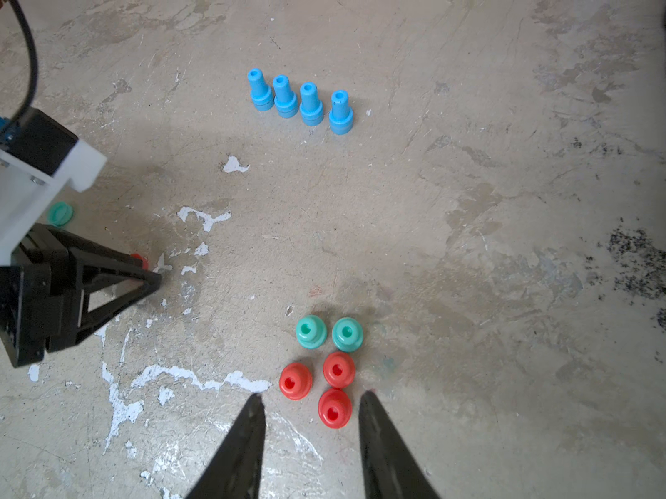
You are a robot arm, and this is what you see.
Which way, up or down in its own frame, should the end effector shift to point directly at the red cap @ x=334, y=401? down
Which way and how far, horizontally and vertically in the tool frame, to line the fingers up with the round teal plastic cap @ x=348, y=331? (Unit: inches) right by 1.1 / down by 2.5
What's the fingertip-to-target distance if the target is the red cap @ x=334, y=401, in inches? 4.7
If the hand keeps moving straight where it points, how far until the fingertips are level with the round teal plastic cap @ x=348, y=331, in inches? 4.2
